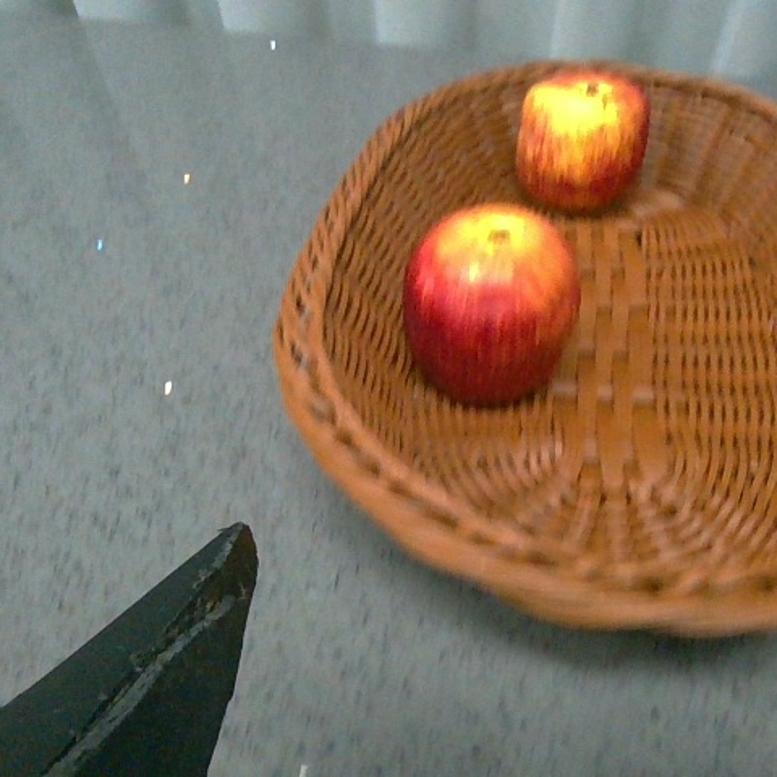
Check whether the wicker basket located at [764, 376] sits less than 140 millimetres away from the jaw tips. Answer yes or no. no
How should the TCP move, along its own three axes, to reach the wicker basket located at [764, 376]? 12.4 centimetres to the right, 6.1 centimetres down, 16.7 centimetres forward
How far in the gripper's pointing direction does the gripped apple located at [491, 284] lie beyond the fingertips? 13.8 centimetres
